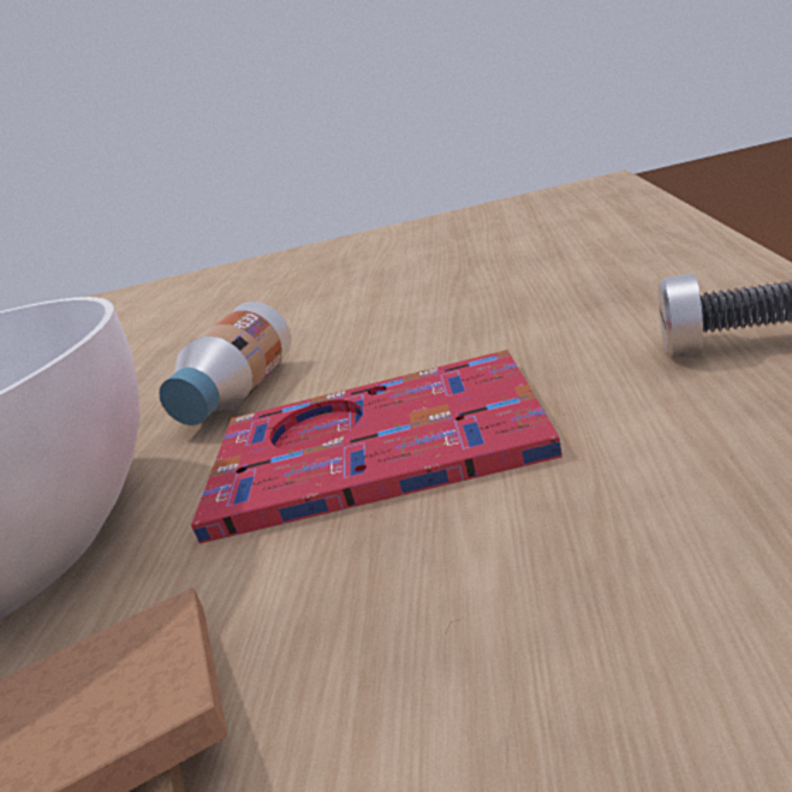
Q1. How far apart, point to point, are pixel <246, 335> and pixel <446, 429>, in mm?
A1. 159 mm

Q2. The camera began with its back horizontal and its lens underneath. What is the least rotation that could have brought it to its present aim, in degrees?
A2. 65°

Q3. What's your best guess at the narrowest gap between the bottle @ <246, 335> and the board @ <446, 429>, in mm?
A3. 13 mm

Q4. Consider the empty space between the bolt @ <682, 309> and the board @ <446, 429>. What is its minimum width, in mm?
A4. 66 mm

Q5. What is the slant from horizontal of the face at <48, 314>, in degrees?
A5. 89°

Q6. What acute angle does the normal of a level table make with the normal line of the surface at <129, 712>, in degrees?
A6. 10°

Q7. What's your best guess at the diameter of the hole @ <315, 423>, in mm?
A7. 47 mm

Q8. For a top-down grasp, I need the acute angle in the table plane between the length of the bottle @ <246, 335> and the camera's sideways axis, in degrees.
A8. 73°

